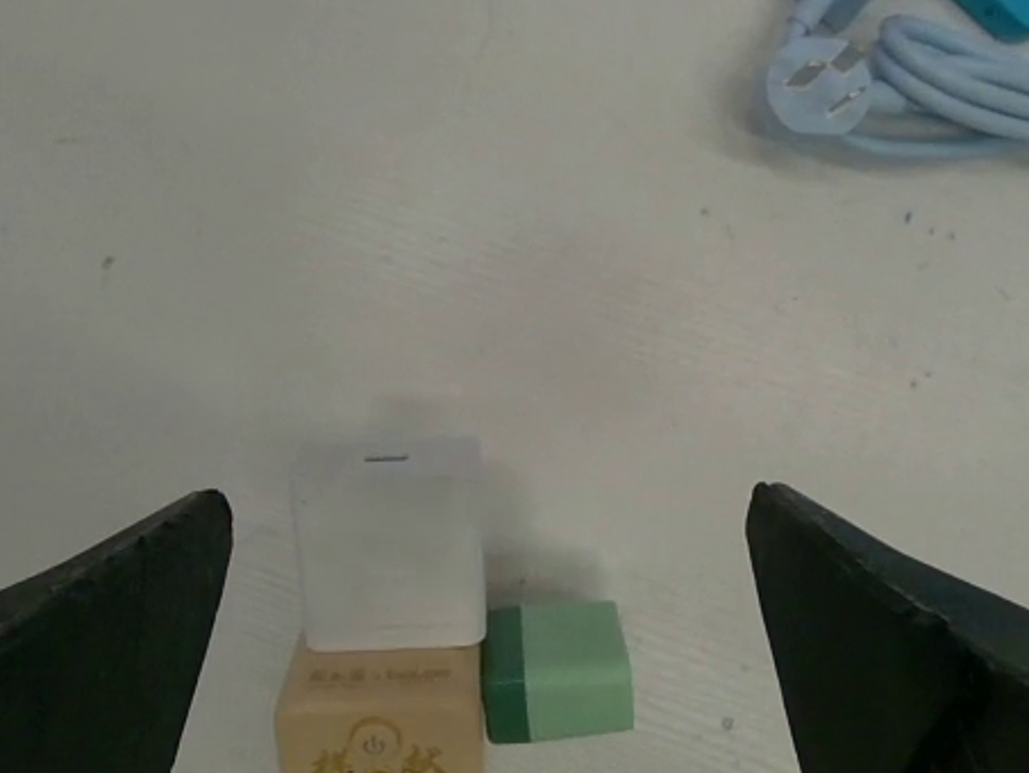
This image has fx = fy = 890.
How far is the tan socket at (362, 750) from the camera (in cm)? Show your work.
Real size ~ 5.5 cm
Edges: (280, 750), (482, 750)
Size in the image = 482 - 280 = 202 px
Distance = focal length * real size / size in the image = 890 * 5.5 / 202 = 24.2 cm
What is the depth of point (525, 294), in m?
0.329
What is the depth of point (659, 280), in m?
0.330
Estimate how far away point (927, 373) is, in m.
0.332
